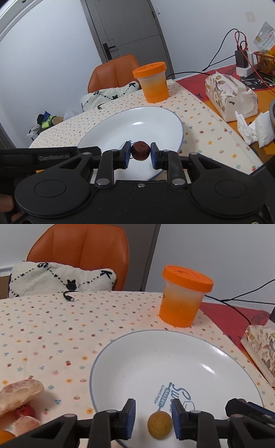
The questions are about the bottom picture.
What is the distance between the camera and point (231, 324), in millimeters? About 455mm from the camera.
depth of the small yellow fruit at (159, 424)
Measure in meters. Roughly 0.162m from the viewpoint.
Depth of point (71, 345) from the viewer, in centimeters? About 27.2cm.
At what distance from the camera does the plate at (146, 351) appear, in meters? About 0.258m.
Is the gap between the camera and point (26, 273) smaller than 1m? yes
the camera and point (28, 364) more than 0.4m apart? no
